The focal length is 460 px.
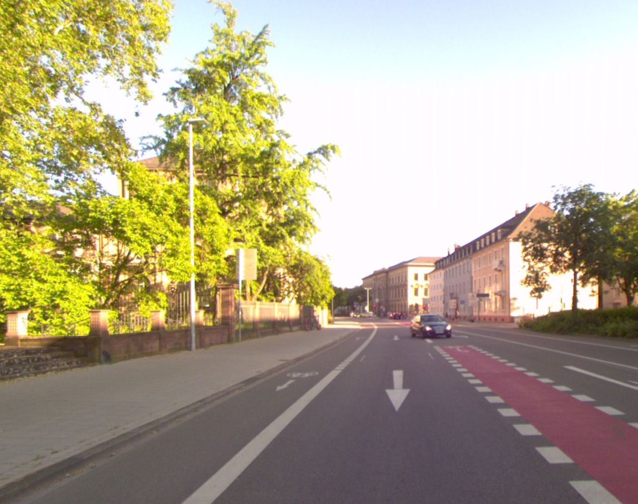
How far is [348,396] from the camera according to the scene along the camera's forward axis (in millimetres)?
8799

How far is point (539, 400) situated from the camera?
733 centimetres

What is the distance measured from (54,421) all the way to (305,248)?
96.1 feet

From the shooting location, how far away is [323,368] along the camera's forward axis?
1341 cm

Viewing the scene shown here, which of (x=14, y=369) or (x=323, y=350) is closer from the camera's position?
(x=14, y=369)

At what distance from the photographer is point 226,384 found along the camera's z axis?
412 inches

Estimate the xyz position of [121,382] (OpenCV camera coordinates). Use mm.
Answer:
(-4247, 2972, 10968)

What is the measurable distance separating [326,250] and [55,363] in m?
34.6

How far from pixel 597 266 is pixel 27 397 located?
2996cm

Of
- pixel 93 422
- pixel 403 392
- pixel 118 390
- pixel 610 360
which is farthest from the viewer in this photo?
pixel 610 360

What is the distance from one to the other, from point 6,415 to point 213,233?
11.3m

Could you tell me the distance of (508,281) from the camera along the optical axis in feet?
188

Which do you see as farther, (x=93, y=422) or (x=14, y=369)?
(x=14, y=369)

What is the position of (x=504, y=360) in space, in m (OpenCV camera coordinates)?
(5.88, 3.38, 13.27)

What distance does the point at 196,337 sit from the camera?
61.8 feet

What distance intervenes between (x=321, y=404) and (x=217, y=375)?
15.4 ft

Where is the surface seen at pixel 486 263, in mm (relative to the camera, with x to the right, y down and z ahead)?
(26419, 1587, 67830)

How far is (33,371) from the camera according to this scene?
38.7 feet

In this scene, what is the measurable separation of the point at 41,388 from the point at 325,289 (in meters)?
31.8

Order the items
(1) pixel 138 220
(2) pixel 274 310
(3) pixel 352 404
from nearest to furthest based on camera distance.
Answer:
(3) pixel 352 404 → (1) pixel 138 220 → (2) pixel 274 310

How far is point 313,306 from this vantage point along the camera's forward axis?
1593 inches

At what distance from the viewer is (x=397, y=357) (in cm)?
1567

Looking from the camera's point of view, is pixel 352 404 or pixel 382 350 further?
pixel 382 350
